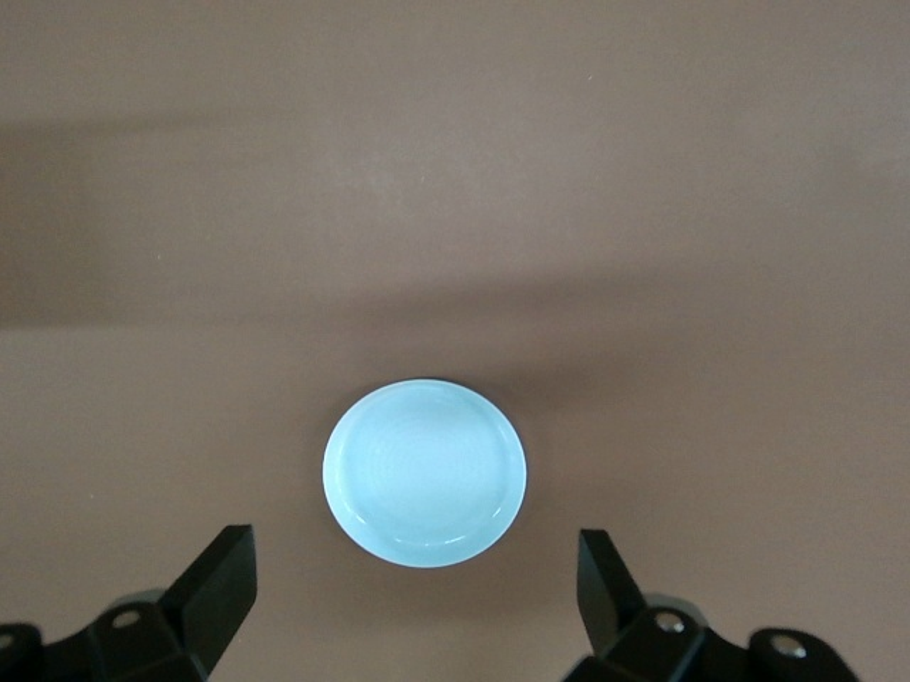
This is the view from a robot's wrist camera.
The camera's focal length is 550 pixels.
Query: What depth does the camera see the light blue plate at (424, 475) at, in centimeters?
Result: 51.4 centimeters.
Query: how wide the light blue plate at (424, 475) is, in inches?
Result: 7.3 inches.
